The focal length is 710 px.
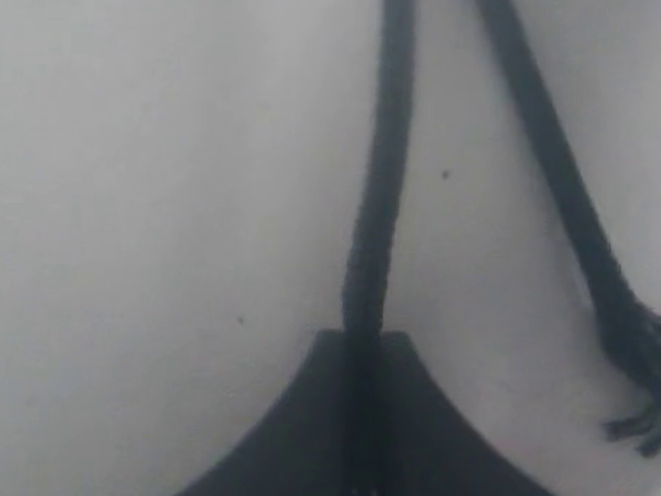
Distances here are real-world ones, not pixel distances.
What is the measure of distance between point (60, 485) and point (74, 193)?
4.7 cm

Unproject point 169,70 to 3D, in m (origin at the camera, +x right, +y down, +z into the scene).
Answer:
(-0.029, -0.033, 0.131)

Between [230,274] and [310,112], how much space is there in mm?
35

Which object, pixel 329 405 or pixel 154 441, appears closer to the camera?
pixel 329 405

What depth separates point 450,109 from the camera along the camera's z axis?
0.483 feet

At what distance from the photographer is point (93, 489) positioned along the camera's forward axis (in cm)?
12.0

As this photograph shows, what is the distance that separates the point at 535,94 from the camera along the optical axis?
153mm

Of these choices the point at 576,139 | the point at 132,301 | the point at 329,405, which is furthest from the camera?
the point at 576,139

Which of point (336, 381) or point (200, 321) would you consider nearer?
point (336, 381)

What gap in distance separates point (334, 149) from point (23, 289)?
2.35 inches

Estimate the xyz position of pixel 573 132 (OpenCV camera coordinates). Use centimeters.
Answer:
(5.4, -2.6, 15.4)

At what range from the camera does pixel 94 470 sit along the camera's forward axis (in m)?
0.121

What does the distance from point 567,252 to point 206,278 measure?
3.01 inches

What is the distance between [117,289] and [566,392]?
3.57 inches

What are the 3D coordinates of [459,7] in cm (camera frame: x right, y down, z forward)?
(2.8, -5.2, 15.0)

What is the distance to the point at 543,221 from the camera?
15.0 cm

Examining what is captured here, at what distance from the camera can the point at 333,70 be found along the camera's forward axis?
140 millimetres

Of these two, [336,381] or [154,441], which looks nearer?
[336,381]

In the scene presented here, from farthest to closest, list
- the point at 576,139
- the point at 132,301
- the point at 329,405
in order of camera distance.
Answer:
1. the point at 576,139
2. the point at 132,301
3. the point at 329,405

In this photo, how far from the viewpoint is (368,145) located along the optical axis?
14.1 cm

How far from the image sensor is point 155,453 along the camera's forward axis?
0.125 meters

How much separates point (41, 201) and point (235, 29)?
4.7 centimetres

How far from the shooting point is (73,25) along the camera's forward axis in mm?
127
